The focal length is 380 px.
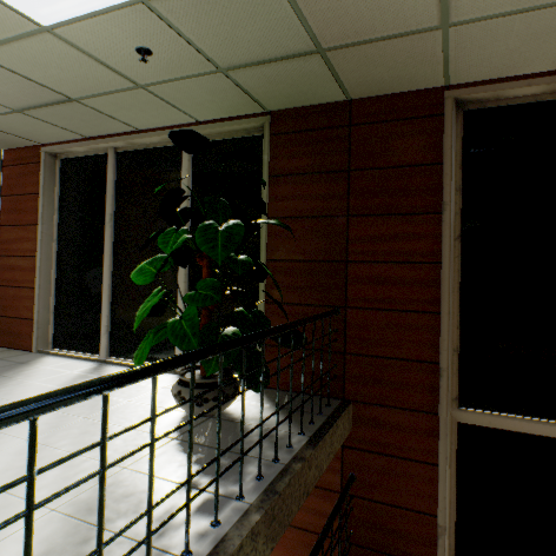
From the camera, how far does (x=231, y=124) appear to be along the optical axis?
468 cm

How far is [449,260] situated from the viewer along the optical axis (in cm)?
361

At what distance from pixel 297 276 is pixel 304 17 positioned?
2.51 meters

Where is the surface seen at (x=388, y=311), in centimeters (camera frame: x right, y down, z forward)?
(117, 35, 390)

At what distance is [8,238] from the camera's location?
21.6ft

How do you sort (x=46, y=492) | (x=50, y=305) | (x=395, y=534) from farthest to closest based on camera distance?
(x=50, y=305) → (x=395, y=534) → (x=46, y=492)

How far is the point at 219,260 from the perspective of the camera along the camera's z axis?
3020 millimetres

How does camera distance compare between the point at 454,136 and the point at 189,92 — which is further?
the point at 189,92

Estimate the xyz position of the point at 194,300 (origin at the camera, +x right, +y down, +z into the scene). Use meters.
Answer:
(-0.66, 0.18, 3.14)

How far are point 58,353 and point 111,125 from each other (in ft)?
11.5

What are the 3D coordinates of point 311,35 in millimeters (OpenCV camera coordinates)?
(281, -1973, 2967)

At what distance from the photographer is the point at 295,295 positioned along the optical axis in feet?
14.3

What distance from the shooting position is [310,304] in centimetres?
427

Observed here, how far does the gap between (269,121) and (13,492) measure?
159 inches

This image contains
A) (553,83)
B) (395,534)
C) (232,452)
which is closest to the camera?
(232,452)

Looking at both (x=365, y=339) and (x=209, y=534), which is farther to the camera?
(x=365, y=339)

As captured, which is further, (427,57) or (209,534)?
(427,57)

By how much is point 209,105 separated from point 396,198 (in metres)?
2.42

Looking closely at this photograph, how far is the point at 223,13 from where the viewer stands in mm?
2758

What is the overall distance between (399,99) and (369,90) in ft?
1.14

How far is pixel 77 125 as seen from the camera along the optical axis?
5.27 meters

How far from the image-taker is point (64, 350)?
624cm

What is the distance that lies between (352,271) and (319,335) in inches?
31.8
